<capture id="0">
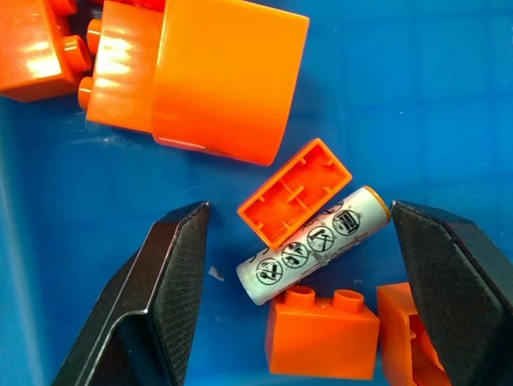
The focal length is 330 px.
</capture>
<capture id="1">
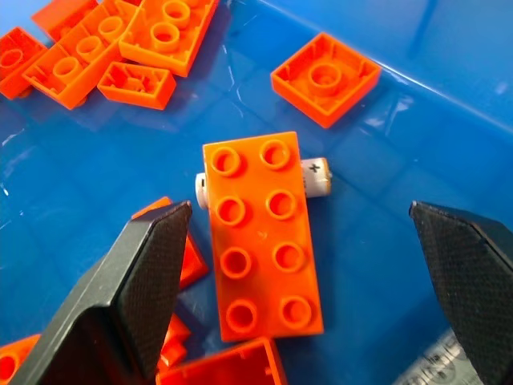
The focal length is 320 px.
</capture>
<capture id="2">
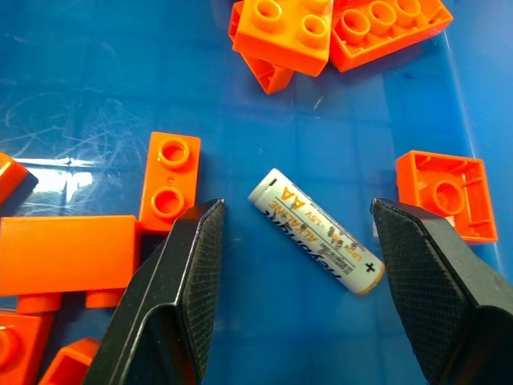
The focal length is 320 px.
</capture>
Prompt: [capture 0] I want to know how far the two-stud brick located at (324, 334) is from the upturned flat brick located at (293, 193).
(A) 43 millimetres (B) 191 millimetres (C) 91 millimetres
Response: (A)

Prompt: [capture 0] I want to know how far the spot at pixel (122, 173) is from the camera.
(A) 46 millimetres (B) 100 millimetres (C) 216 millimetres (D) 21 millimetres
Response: (B)

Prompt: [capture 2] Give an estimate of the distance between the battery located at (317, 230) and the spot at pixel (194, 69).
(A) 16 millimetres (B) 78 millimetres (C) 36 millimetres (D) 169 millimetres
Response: (B)

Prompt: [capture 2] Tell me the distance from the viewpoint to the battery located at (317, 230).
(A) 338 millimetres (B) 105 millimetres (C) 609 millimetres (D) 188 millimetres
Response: (B)

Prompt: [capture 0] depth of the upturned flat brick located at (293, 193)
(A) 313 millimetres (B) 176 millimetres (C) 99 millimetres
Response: (C)

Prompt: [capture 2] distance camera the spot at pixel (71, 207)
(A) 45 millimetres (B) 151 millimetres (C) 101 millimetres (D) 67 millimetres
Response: (C)

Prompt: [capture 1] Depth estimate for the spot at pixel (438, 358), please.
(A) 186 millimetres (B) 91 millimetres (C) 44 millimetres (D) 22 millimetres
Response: (B)

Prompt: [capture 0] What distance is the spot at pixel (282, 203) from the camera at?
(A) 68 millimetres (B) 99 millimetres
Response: (B)

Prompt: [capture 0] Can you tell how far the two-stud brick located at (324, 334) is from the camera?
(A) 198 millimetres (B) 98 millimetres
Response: (B)

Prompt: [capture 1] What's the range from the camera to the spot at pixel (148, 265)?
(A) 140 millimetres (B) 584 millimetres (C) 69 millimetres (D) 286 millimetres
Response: (C)

